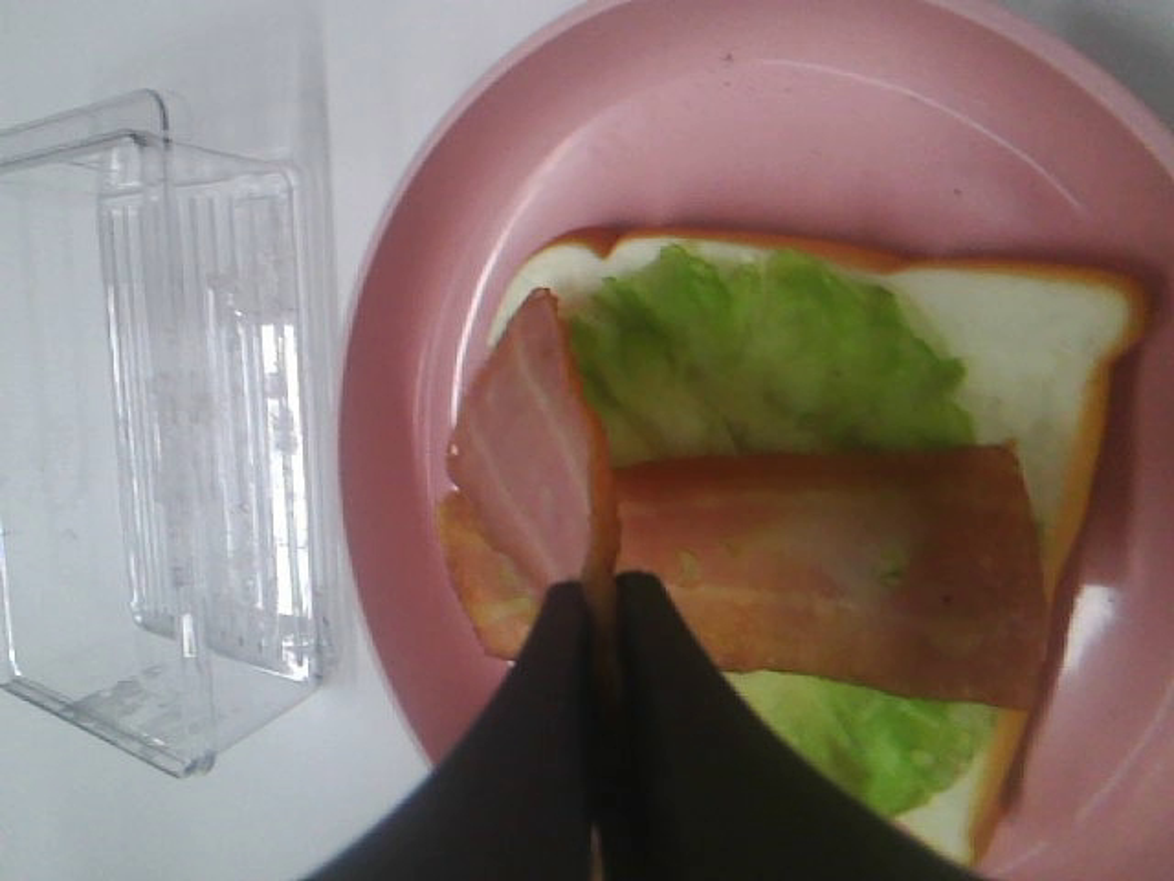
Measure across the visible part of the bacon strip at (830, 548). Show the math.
Actual size ~ 4.0 cm
Edges: (828, 456), (834, 678)
Size in the image = sqrt((834 - 828)**2 + (678 - 456)**2) = 222 px
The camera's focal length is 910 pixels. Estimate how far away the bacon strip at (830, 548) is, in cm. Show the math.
Depth = focal length * actual size / size in the image = 910 * 4.0 / 222 = 16.4 cm
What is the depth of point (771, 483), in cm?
16.7
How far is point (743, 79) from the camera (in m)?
0.18
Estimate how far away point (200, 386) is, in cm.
32.3
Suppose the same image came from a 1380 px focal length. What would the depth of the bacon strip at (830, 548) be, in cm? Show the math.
Depth = focal length * actual size / size in the image = 1380 * 4.0 / 222 = 24.9 cm
